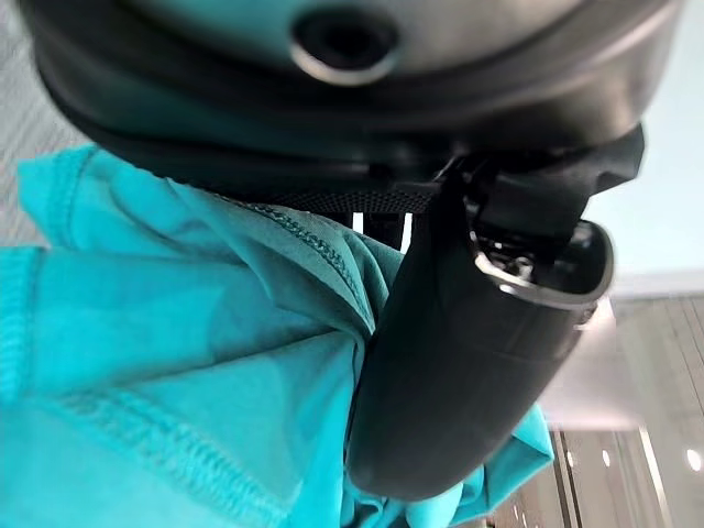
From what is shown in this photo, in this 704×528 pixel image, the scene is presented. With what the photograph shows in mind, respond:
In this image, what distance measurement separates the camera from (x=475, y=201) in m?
0.067

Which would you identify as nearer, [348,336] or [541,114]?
[541,114]

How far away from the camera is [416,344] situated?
3.07 inches

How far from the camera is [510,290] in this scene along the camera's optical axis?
0.209ft

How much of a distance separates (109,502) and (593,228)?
0.391 feet

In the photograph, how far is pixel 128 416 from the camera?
0.074 m

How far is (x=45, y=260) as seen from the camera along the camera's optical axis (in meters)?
0.086

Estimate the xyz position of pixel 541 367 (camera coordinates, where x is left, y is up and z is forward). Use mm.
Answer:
(-39, -20, 74)

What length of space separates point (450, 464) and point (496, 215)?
66 millimetres

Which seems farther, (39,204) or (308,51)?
(39,204)

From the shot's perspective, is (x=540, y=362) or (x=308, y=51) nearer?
(x=308, y=51)

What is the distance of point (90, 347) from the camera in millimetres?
83

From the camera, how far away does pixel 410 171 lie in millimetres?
68

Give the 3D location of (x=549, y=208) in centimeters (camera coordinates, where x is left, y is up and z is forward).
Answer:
(-3.5, 1.3, 6.5)

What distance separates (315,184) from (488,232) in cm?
3.8

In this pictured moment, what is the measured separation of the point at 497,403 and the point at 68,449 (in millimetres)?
94

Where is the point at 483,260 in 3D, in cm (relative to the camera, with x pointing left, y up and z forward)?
(-2.3, 0.3, 6.5)

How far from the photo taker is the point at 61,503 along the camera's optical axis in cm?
6.5

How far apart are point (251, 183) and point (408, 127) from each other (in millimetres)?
37

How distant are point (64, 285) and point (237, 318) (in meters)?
0.045

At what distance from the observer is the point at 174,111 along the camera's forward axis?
0.058m
